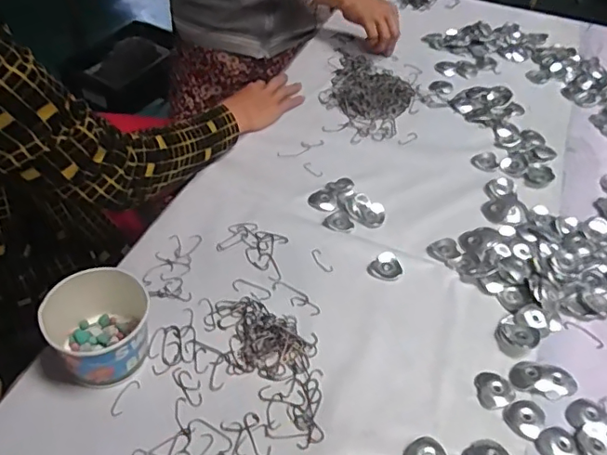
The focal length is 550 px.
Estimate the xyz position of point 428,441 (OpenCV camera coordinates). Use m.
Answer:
(0.110, 0.188, 0.490)

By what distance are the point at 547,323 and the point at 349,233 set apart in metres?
0.233

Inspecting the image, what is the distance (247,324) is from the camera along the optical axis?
0.570m

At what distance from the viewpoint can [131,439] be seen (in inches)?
18.71

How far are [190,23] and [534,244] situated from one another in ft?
2.700

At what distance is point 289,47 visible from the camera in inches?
46.52

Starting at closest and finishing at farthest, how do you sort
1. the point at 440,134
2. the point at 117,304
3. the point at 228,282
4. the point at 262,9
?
the point at 117,304
the point at 228,282
the point at 440,134
the point at 262,9

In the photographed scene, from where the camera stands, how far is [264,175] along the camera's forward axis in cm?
73.0

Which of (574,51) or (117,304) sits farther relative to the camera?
(574,51)

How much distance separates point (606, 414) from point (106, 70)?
1.512 metres

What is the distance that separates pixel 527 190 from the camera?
741mm

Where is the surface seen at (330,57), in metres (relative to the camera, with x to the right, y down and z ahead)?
(0.046, -0.296, 0.956)

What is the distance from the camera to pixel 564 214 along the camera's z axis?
70.8 centimetres

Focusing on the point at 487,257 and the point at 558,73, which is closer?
the point at 487,257

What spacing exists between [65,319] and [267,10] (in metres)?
0.818

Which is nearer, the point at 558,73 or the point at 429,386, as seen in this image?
the point at 429,386

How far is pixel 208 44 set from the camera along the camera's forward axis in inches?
45.27

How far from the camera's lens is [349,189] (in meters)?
0.719

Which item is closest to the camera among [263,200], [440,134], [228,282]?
[228,282]

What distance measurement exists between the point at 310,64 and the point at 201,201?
386 millimetres

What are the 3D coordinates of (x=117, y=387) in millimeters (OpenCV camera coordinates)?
(-177, 152, 509)

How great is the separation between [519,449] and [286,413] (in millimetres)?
207

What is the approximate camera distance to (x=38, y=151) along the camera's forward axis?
0.490 metres
